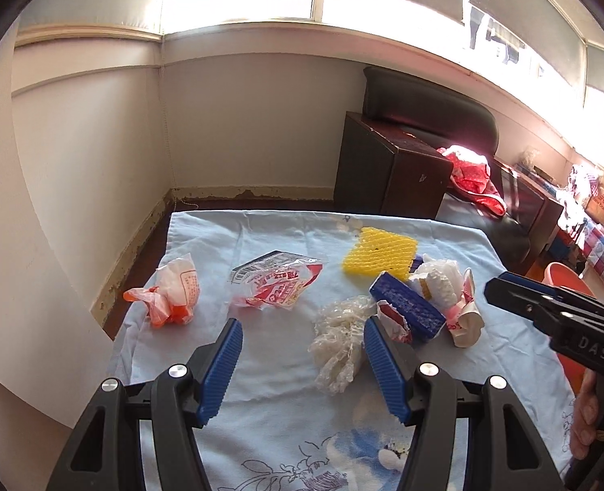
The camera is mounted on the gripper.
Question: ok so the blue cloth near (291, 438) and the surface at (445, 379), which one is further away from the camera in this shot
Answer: the blue cloth near (291, 438)

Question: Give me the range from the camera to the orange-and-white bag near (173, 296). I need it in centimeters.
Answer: approx. 19.3 cm

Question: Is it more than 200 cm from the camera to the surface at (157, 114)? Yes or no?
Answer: no

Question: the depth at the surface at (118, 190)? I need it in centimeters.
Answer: approx. 78.5 cm

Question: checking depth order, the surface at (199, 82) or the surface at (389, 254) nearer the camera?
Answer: the surface at (389, 254)

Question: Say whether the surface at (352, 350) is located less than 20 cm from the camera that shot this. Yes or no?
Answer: yes

